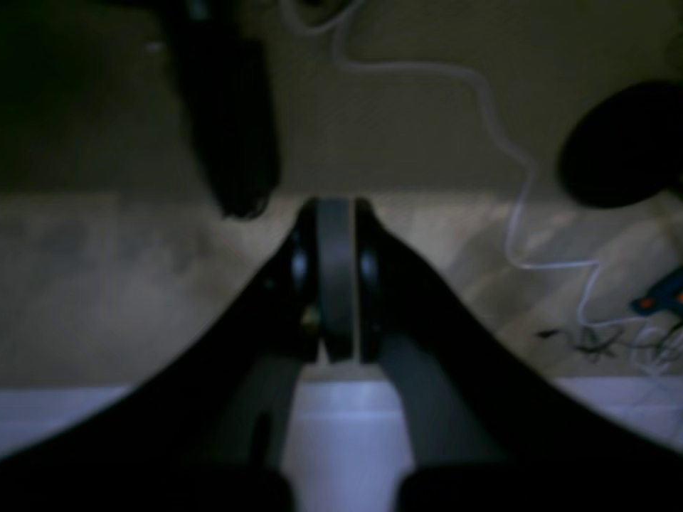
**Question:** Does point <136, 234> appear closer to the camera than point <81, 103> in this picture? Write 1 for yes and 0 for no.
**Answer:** 0

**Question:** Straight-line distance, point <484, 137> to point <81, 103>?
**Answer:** Point <484, 137> and point <81, 103> are 46.7 cm apart.

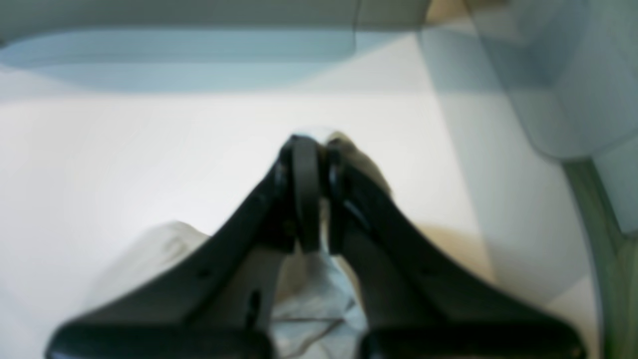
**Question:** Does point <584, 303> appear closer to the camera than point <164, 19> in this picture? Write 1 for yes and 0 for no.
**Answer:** 1

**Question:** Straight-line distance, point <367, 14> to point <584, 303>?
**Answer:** Point <367, 14> and point <584, 303> are 44.0 cm apart.

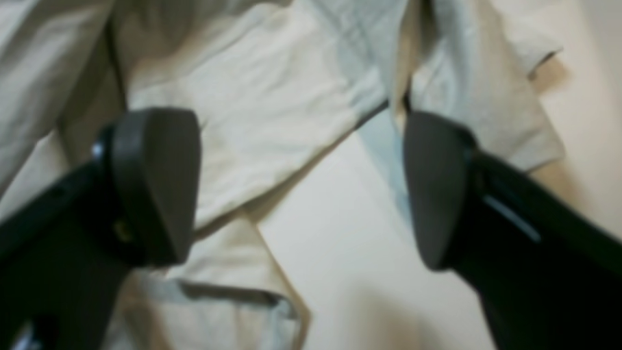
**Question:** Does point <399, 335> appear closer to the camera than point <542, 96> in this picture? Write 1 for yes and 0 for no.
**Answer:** 1

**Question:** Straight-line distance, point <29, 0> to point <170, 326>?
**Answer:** Point <29, 0> and point <170, 326> are 18.3 cm apart.

